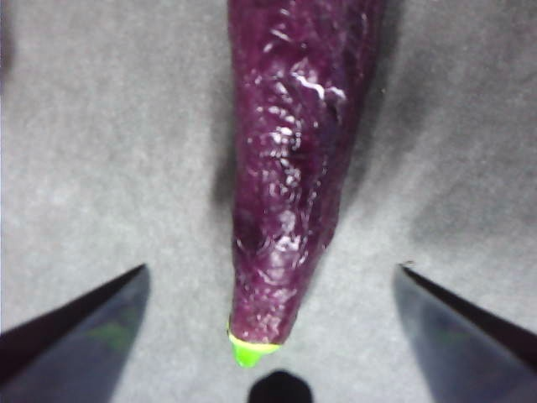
Q1. Could you estimate how far the eggplant is from the camera?
Options: 0.046 m | 0.391 m | 0.191 m | 0.094 m
A1. 0.094 m

Q2. Estimate how far the eggplant sits to the left or right of the gripper tips.
A2. 0.007 m to the right

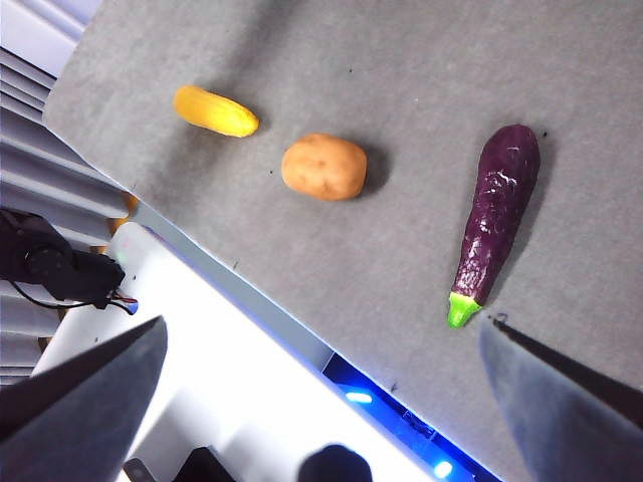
Q3. Could you estimate how far the potato is from the camera?
Options: 0.048 m | 0.201 m | 0.412 m | 0.098 m
A3. 0.412 m

Q4. Estimate how far the eggplant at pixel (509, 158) sits to the left or right of the gripper tips.
Options: 0.139 m to the left | 0.139 m to the right
A4. 0.139 m to the right

